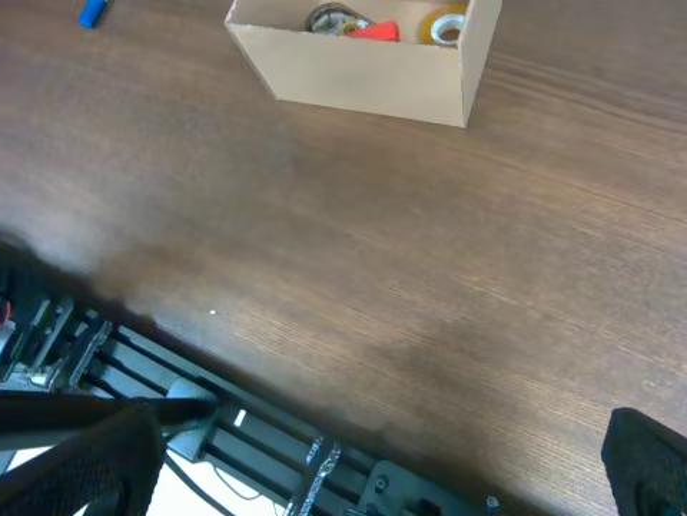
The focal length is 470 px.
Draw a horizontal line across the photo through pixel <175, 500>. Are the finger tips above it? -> yes
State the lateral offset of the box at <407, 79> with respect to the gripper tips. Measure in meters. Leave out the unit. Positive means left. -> -0.015
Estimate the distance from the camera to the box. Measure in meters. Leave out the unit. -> 0.357
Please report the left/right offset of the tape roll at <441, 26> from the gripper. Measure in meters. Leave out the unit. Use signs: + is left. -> -0.049
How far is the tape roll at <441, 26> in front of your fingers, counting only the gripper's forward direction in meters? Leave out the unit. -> 0.401
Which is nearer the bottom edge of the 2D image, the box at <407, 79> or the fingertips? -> the fingertips
